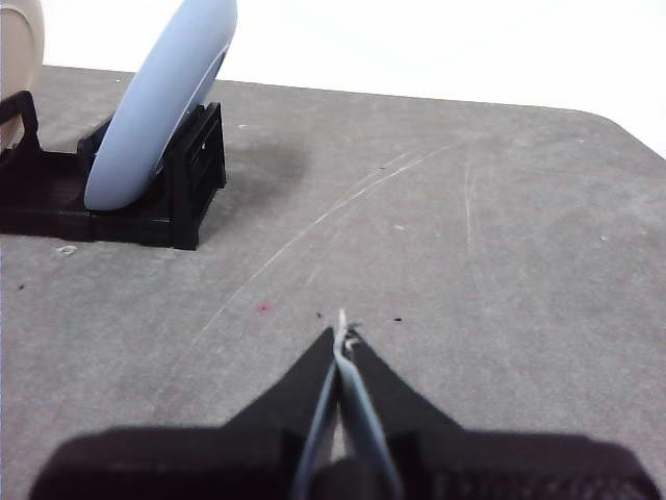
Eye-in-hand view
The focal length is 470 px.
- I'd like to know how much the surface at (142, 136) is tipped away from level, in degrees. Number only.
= 72
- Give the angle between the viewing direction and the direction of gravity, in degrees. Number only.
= 56
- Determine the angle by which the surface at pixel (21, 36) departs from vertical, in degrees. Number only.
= 22
